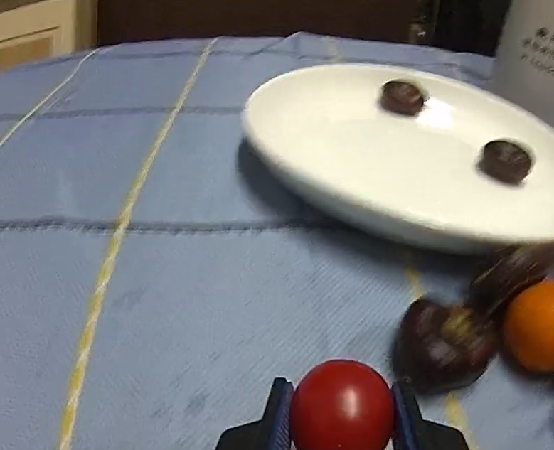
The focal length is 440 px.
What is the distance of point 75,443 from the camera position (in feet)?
0.469

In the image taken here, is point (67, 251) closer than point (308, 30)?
Yes

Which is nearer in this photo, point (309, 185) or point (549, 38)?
point (309, 185)

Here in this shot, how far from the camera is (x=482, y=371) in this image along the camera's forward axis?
0.160m

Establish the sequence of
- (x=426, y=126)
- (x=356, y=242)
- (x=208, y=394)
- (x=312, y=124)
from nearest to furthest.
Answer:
(x=208, y=394)
(x=356, y=242)
(x=312, y=124)
(x=426, y=126)

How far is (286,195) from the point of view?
0.889 ft

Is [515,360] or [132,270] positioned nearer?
[515,360]

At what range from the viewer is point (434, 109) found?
378mm

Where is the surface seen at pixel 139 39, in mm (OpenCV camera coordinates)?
(-367, -488, 1036)

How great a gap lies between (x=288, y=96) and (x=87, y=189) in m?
0.167

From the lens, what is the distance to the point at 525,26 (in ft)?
1.198

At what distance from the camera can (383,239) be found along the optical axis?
0.792ft

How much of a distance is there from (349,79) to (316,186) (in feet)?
0.666

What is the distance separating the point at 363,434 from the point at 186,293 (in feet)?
0.421

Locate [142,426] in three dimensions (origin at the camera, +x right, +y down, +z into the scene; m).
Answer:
(-0.054, 0.075, 0.151)

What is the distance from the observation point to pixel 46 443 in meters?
0.141

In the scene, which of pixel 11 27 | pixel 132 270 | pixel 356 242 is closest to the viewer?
pixel 132 270

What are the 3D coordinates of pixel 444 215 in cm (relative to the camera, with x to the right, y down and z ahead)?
(10.1, -0.7, 25.3)

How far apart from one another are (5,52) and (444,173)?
116.4 centimetres

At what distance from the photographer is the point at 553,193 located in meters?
0.280

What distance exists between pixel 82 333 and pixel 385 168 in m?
0.217

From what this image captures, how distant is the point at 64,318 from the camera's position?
19.1 centimetres

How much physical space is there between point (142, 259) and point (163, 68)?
317 millimetres
